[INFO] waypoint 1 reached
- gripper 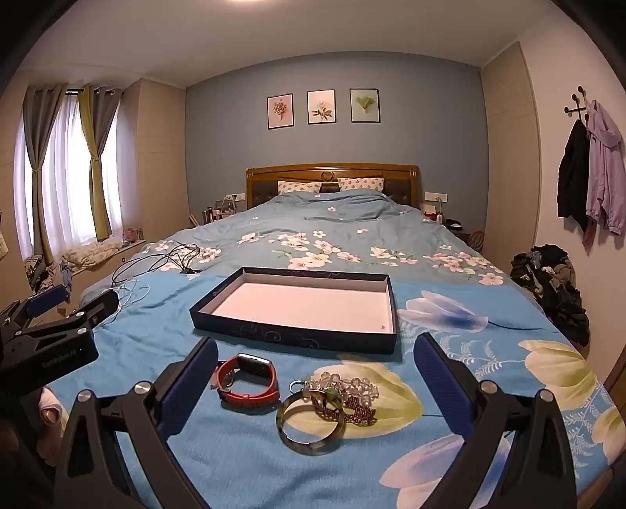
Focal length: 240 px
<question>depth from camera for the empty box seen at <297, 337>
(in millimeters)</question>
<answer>296 millimeters</answer>
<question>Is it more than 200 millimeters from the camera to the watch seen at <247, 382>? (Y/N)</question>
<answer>Y</answer>
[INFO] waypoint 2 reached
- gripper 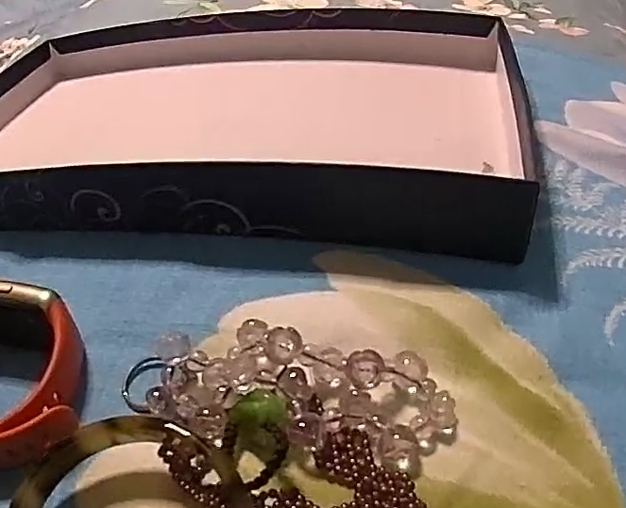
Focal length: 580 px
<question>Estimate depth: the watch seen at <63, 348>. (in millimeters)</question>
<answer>152 millimeters</answer>
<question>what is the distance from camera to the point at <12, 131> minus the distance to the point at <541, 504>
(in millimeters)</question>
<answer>201 millimeters</answer>
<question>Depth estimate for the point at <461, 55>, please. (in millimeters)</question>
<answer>318 millimeters</answer>
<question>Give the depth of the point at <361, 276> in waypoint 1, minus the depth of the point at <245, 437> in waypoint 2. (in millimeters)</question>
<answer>312 millimeters</answer>
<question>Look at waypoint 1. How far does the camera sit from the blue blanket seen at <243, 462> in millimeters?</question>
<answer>149 millimeters</answer>
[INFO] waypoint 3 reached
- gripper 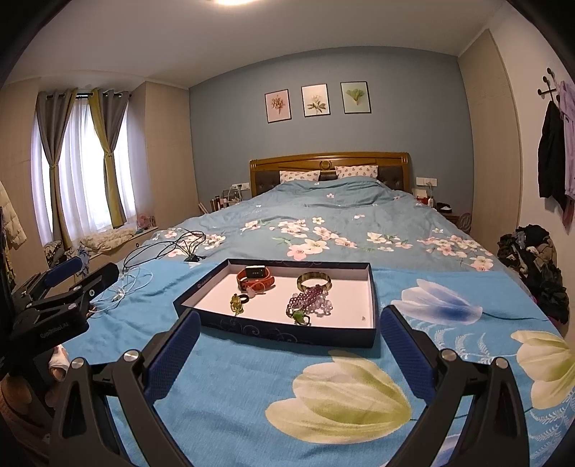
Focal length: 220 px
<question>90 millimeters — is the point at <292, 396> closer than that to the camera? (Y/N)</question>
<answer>N</answer>
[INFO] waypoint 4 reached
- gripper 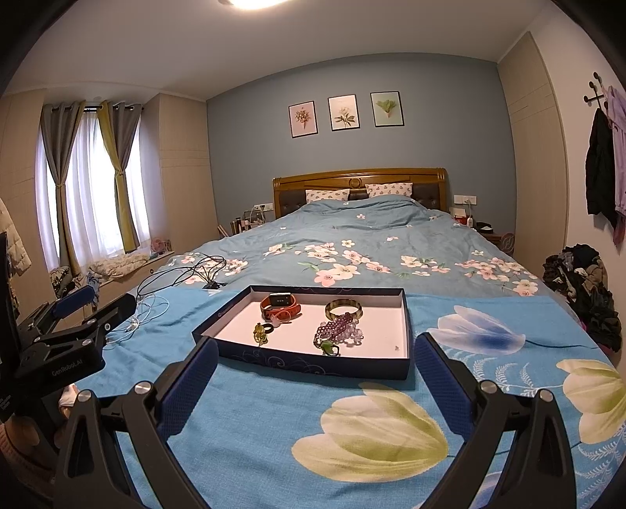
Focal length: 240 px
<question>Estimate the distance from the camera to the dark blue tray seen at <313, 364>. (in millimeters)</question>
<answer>263 millimeters</answer>
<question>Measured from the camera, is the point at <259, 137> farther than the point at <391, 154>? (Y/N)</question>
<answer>Y</answer>
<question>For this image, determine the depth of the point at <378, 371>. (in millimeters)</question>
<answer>244 millimeters</answer>
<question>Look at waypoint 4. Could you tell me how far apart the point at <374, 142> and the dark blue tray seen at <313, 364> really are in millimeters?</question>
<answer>2398 millimeters</answer>
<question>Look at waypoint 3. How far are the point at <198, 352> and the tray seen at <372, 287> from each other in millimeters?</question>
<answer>272 millimeters</answer>
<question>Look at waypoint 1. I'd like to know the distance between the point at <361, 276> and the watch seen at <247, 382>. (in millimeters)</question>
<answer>288 millimeters</answer>
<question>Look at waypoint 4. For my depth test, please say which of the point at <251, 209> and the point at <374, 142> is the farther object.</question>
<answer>The point at <251, 209></answer>
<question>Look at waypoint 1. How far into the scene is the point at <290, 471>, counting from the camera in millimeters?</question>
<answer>145 millimeters</answer>
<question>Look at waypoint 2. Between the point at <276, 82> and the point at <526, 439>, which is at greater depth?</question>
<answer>The point at <276, 82></answer>
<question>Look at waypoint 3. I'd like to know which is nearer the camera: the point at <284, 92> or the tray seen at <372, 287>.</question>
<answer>The tray seen at <372, 287></answer>
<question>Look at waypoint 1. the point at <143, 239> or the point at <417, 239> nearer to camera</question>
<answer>The point at <417, 239></answer>
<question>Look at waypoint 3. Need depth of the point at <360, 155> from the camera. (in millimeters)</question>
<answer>2086 millimeters</answer>
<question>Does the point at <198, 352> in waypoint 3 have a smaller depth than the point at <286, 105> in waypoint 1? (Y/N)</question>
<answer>Y</answer>
